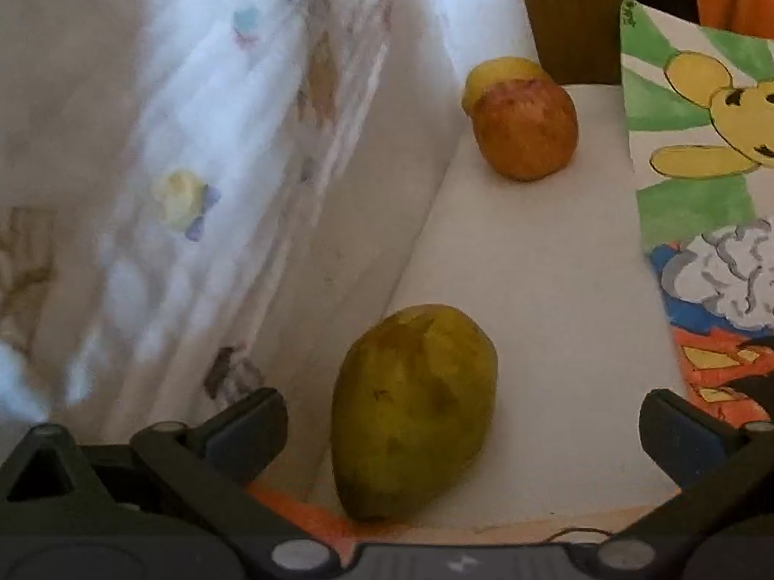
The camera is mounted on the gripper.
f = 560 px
Camera-to-yellow-green fruit near 415,389 range? -> That's 6.0 inches.
What gripper opening do I need for the yellow-green fruit near 415,389? -> About 1.9 inches.
